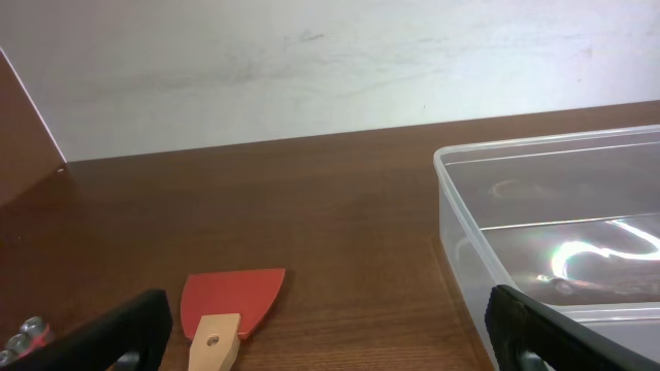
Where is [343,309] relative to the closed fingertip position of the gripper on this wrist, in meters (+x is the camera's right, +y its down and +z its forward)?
(0.012, 0.074, 0.196)

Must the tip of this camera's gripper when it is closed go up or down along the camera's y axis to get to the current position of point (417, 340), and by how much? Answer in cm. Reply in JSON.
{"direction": "down", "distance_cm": 8.6}

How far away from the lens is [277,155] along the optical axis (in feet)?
1.886

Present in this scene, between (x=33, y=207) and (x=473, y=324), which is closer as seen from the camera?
(x=473, y=324)

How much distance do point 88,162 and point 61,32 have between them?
232 mm

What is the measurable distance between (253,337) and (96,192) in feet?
1.377

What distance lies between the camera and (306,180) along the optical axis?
48.8 cm

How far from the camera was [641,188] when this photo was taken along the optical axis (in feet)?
1.076

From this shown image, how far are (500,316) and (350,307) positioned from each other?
0.219 meters

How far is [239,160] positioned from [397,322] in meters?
0.399

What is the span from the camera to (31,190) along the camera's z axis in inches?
22.37

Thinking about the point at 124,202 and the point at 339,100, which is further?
the point at 339,100

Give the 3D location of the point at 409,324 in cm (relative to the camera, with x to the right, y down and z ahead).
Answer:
(6.5, 11.2, 27.3)

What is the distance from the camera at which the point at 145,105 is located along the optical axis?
59.1cm

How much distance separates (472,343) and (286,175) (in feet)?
1.116

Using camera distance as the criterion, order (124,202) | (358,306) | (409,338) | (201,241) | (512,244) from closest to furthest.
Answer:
(409,338) < (358,306) < (512,244) < (201,241) < (124,202)

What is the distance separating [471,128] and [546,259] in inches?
12.61

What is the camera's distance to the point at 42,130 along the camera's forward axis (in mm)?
606

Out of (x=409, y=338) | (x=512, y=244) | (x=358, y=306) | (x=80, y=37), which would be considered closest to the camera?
(x=409, y=338)

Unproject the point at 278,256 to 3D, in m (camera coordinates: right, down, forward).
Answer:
(-0.055, 0.074, 0.359)

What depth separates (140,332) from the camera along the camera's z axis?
0.266 ft

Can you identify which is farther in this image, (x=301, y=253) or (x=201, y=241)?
(x=201, y=241)

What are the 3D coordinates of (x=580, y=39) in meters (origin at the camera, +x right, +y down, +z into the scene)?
(0.406, -0.240, 0.539)

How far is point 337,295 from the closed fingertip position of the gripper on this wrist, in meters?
0.222

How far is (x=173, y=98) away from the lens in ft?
1.920

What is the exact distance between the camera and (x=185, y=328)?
10.92 inches

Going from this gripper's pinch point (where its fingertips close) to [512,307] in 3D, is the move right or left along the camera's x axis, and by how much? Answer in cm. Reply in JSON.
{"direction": "right", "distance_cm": 4.6}
